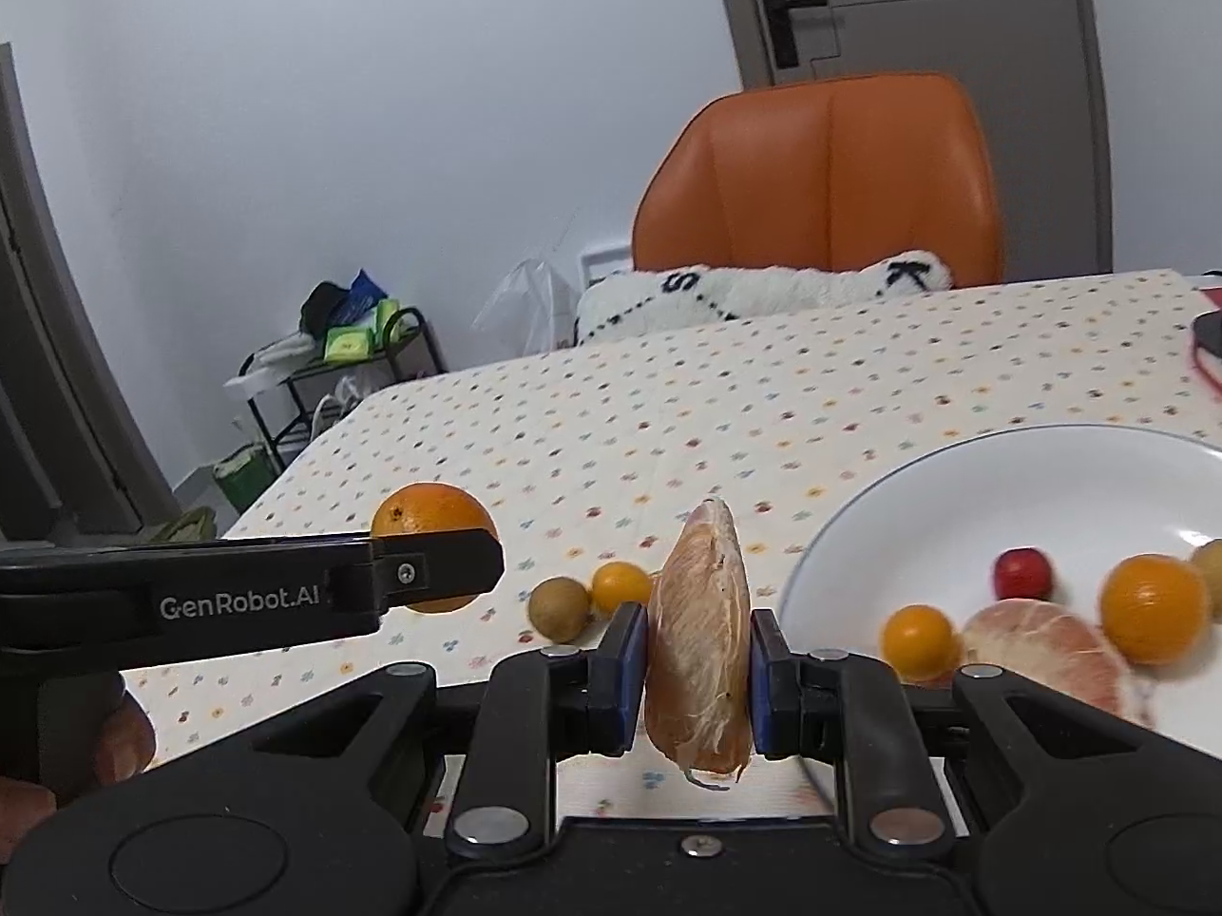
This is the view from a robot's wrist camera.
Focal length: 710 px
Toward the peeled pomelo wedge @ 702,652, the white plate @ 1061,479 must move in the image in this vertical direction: down.
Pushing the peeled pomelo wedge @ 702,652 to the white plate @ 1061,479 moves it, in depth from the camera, farther
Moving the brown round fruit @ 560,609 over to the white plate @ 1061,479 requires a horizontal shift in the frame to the right.
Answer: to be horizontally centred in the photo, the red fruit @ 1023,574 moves left.
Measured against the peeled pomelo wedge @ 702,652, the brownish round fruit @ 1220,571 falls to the right in the image.
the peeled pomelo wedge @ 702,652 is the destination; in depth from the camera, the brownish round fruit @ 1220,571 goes closer
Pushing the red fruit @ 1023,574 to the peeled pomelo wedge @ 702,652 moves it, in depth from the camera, closer
